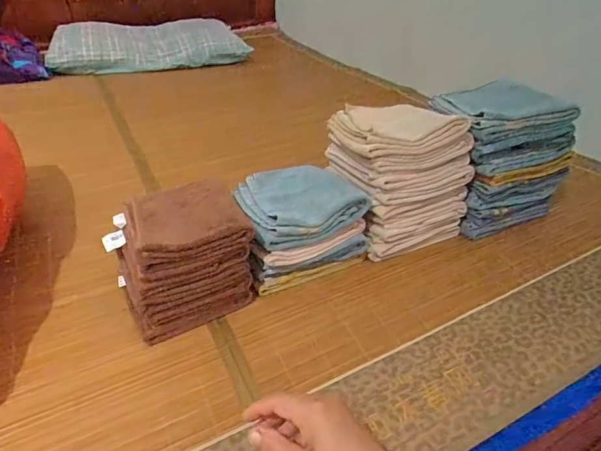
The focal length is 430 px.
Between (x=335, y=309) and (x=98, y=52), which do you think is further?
(x=98, y=52)

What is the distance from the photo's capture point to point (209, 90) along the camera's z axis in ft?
4.727

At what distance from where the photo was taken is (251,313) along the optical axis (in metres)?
0.564

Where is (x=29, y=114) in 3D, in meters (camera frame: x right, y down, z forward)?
(-0.639, -0.262, 1.005)

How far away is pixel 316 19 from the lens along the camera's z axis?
1.726 m

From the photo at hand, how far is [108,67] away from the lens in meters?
1.462

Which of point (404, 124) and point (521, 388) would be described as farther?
point (404, 124)

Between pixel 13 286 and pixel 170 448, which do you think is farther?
pixel 13 286

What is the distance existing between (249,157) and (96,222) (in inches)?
13.99

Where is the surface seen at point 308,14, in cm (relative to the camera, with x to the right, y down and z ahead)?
(3.2, -87.1, 176.1)

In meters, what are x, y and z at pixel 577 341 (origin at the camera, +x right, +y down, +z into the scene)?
(0.339, 0.142, 0.520)

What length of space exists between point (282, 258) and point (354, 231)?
0.117m

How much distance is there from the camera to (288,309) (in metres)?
0.559

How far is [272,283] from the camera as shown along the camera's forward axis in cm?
59.5

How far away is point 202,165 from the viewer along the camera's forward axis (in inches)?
38.85

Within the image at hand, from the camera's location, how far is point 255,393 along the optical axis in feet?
1.594

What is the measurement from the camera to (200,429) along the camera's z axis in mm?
452

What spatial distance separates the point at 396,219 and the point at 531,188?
23.4 centimetres

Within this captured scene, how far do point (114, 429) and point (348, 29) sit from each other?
4.954ft

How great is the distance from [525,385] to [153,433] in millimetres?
412

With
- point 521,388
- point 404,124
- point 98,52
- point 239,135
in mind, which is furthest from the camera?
point 98,52

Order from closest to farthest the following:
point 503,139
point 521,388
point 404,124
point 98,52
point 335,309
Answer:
point 521,388 < point 335,309 < point 503,139 < point 404,124 < point 98,52

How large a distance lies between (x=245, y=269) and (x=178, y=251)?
0.094 m
